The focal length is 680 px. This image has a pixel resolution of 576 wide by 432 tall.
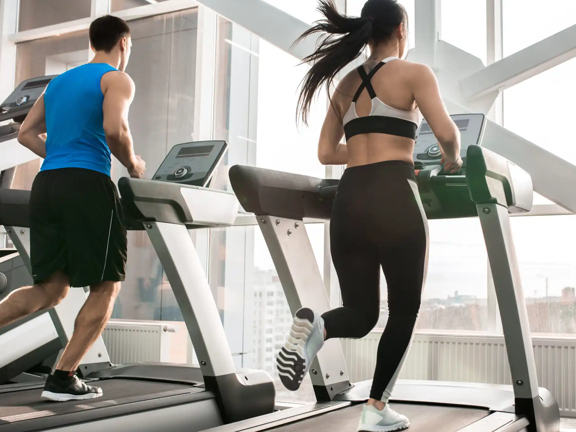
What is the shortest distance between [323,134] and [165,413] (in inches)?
52.5

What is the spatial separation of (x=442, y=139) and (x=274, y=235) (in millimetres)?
953

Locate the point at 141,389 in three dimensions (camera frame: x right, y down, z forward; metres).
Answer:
(-0.67, 0.80, 3.20)

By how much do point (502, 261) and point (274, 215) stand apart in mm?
875

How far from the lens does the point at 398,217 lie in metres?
2.02

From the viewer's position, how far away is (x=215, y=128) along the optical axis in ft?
17.3

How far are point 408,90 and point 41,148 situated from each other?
5.60 ft

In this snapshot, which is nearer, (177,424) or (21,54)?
(177,424)

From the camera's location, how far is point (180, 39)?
5.46m

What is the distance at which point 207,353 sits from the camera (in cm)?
311

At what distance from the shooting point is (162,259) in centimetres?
304

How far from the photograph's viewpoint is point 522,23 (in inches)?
167

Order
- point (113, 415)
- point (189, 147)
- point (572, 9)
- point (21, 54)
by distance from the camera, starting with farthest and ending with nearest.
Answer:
point (21, 54)
point (572, 9)
point (189, 147)
point (113, 415)

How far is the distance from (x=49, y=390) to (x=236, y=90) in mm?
3010

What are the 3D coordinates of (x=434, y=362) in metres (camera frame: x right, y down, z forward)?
(0.88, 0.88, 4.03)

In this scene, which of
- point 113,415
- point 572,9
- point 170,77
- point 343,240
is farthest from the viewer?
point 170,77

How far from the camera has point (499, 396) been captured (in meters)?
2.72

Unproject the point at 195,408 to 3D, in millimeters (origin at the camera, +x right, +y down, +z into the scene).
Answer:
(-394, 824, 2957)

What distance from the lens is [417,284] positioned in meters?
2.06

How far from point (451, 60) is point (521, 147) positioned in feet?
2.14

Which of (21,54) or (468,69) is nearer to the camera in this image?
(468,69)

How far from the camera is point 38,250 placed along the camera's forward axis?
9.04 ft

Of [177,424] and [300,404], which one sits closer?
[177,424]
